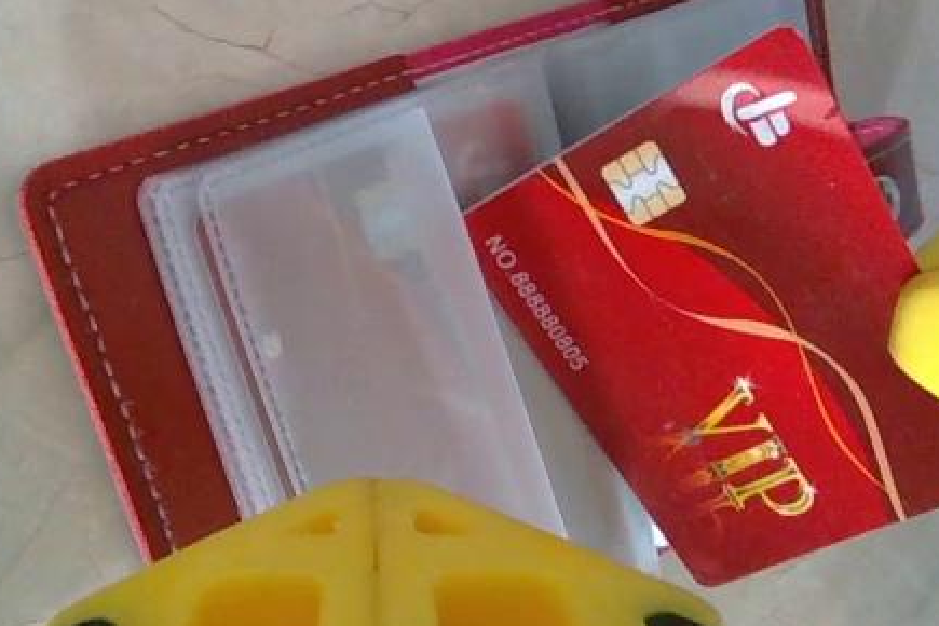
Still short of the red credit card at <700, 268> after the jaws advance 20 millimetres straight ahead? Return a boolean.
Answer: True
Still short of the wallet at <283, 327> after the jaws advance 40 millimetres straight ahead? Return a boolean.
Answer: False
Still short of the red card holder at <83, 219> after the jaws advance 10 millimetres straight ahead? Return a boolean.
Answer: True
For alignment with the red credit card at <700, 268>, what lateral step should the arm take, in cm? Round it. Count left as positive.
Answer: -5
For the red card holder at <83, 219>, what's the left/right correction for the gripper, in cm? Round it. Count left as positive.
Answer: 4
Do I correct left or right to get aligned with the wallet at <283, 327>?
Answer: left
